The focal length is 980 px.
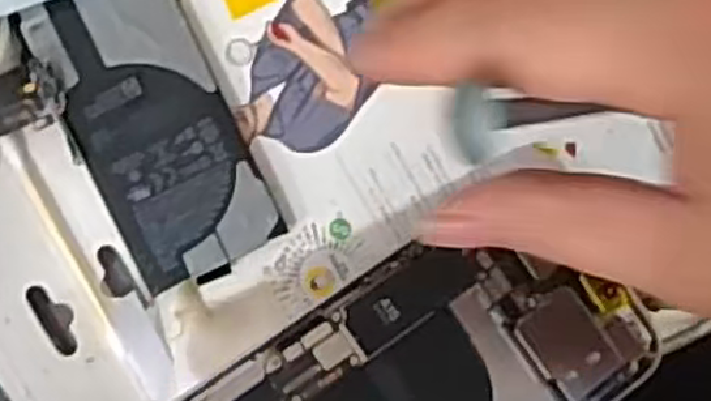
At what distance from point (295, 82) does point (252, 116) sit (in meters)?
0.016

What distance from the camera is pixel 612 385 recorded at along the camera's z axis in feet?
0.922

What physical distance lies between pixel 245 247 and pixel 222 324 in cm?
2.4

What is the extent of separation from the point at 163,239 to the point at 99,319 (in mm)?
30

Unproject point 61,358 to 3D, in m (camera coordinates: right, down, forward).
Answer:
(-0.084, 0.045, 0.277)

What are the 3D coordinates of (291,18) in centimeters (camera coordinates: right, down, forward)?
(-1.9, -5.2, 29.2)

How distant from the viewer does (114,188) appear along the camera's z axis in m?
0.280

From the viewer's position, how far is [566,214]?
21.5cm

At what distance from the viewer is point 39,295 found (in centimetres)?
27.9

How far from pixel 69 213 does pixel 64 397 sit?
0.174ft

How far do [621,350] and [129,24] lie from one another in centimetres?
16.7

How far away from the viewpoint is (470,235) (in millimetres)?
227

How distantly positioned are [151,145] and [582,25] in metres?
0.138

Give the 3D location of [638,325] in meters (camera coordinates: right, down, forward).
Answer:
(0.083, 0.037, 0.288)

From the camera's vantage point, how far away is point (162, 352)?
0.930ft

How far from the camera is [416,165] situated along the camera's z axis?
29.3 centimetres

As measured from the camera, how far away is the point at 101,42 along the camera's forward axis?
0.915 ft

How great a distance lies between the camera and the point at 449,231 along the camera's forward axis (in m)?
0.229
